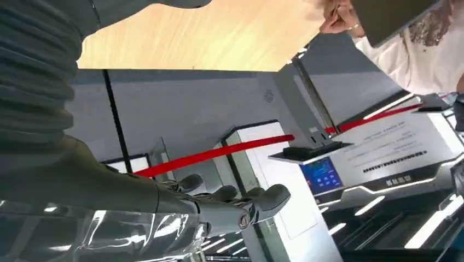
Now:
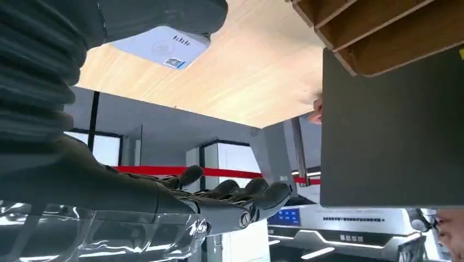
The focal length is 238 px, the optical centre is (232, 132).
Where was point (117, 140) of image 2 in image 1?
[144, 158]
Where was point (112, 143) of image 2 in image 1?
[142, 163]
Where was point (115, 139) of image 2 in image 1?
[143, 158]
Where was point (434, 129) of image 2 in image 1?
out of view
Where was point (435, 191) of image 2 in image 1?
out of view
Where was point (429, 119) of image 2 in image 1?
out of view
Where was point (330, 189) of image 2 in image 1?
[376, 30]
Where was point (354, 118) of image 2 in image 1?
out of view
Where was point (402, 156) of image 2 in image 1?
out of view
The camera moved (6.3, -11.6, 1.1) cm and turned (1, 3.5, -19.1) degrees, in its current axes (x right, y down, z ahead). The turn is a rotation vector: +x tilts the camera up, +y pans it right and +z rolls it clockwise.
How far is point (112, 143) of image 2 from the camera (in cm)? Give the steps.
Same point in image 1: (142, 163)
Lens distortion: small
Corrected for the turn = (142, 163) rotated by (-1, -3.5, 19.1) degrees = (119, 134)
Disparity in y = 134 - 143 = -9 px, too small to triangulate
Depth by eye ≈ 274.3 cm
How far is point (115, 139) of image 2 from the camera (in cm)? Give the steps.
Same point in image 1: (143, 158)
Lens distortion: small
Corrected for the turn = (143, 158) rotated by (-1, -3.5, 19.1) degrees = (122, 129)
Disparity in y = 129 - 139 = -10 px
Pixels from centre = 129 - 132 = -3 px
Depth = (focal length · move down - pixels from centre · move ahead) / disparity = (238 · (-11.6) - (-3) · 1.1) / (-10) = (-2760.8 - (-3.3)) / (-10) = -2757.5 / (-10) = 275.8 cm
